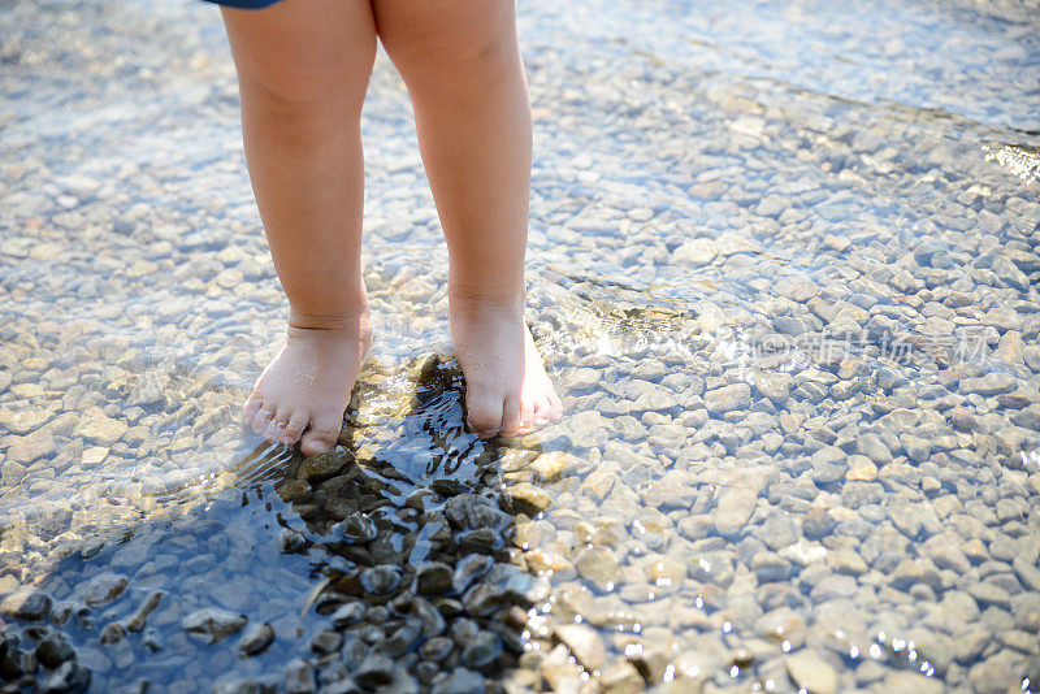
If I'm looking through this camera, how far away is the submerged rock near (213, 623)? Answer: It's 30.8 inches away.
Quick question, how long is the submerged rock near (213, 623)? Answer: Around 1.7 inches, longest side.
